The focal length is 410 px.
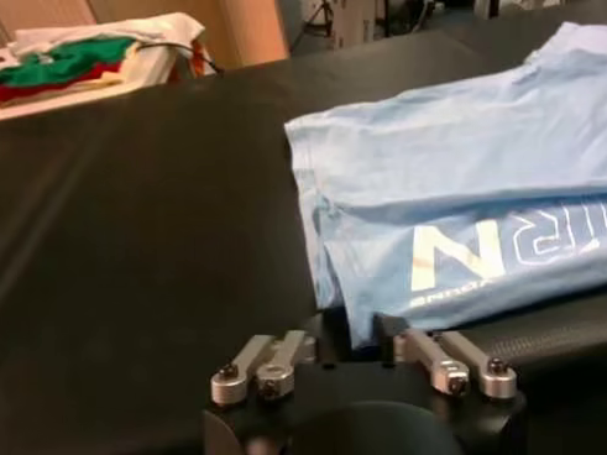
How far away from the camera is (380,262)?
0.273m

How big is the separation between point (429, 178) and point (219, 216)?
18.9cm

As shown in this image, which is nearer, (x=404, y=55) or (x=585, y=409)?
(x=585, y=409)

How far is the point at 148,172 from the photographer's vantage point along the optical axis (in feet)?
1.513

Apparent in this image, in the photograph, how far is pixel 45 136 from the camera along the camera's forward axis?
591mm

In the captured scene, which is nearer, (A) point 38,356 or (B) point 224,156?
(A) point 38,356

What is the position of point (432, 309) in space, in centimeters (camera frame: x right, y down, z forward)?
(8.2, 5.2, 25.2)

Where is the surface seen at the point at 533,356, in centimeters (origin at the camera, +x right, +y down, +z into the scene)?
(12.9, 7.2, 21.6)

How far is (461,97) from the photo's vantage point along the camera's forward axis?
434mm

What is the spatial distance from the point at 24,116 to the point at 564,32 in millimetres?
815

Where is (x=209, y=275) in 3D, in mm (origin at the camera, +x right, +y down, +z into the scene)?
(-72, 37, 322)

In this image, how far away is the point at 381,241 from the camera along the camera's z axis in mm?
283

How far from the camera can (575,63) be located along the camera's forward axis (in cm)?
43.9

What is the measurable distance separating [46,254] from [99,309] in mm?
111

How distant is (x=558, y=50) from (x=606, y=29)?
3.75 inches

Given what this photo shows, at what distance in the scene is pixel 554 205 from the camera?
0.280 metres

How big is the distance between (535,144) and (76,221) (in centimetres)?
44.1

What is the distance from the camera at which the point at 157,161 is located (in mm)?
478

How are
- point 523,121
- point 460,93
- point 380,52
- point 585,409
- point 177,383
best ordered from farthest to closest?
point 380,52, point 460,93, point 523,121, point 177,383, point 585,409

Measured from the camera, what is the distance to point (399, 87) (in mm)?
511

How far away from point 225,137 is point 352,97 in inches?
6.60

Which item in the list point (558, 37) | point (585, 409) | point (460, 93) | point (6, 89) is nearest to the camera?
point (585, 409)

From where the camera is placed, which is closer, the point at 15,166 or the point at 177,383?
the point at 177,383
